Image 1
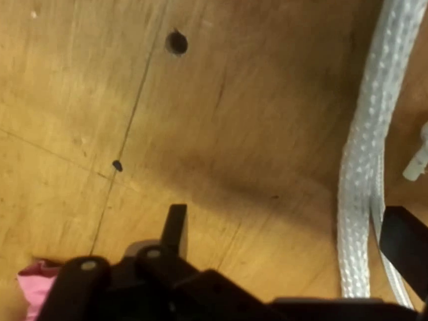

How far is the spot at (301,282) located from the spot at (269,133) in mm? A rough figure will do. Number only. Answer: 91
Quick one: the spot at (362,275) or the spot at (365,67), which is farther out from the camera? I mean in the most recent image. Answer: spot at (362,275)
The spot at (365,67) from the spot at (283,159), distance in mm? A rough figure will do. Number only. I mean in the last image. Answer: 52
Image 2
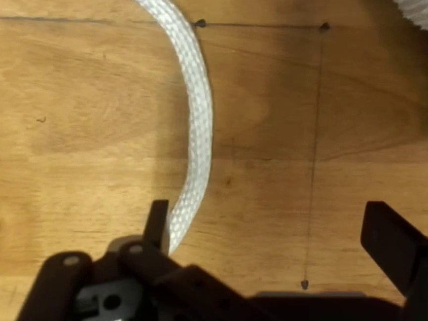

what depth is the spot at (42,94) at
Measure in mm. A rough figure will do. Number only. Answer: 204
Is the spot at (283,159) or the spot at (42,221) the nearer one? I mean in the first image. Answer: spot at (283,159)
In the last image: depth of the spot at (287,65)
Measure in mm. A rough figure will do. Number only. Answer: 206
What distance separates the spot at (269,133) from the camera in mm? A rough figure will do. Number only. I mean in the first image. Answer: 164
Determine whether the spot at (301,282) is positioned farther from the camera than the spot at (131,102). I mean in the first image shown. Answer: Yep.
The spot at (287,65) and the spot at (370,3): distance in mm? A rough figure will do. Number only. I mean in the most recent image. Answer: 55
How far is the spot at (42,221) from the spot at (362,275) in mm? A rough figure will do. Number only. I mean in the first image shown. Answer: 183
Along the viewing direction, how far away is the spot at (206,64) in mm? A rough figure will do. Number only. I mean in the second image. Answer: 204
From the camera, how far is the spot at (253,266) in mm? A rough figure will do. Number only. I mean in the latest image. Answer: 227
